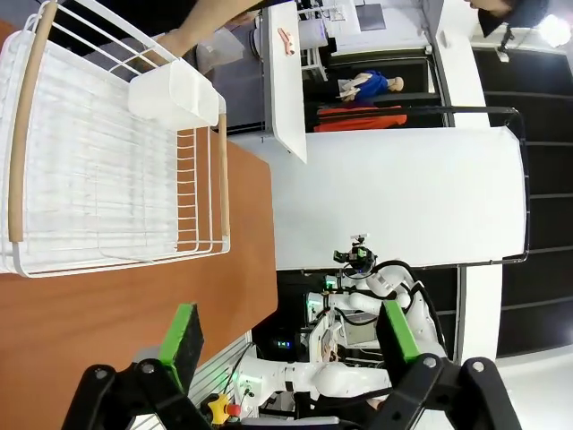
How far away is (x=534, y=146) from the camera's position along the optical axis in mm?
3210

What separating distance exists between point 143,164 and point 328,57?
4450mm

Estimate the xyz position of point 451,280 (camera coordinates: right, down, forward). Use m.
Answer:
(2.000, 0.735, 3.532)

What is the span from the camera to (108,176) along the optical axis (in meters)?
0.473

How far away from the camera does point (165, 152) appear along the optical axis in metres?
0.624

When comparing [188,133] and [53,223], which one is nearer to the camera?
[53,223]

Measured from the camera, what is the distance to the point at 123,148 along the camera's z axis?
50.5 cm

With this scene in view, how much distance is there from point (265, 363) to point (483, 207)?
1.460m

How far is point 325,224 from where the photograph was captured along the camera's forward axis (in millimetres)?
1860

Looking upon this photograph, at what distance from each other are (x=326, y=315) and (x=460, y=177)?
1288 mm

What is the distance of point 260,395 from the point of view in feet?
3.407

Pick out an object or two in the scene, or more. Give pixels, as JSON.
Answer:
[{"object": "white wire rack", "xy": [90, 161]}]

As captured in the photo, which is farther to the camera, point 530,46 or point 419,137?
point 530,46

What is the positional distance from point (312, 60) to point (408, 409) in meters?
3.830

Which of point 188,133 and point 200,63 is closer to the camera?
point 188,133

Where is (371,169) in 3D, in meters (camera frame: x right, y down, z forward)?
(0.483, -0.284, 1.788)

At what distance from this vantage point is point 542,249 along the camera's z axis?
312.2 centimetres

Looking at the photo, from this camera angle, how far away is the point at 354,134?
71.11 inches
